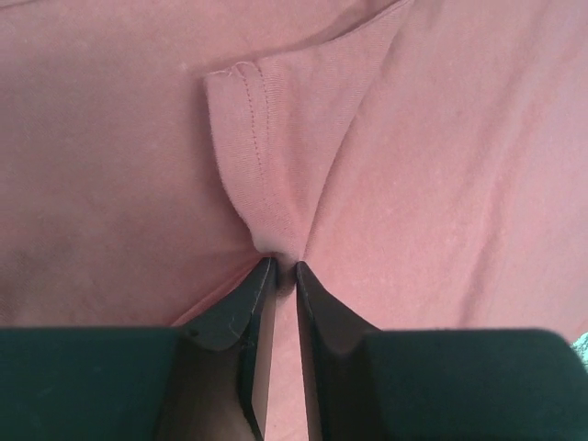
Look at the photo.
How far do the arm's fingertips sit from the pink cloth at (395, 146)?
Around 84 mm, I'd say.

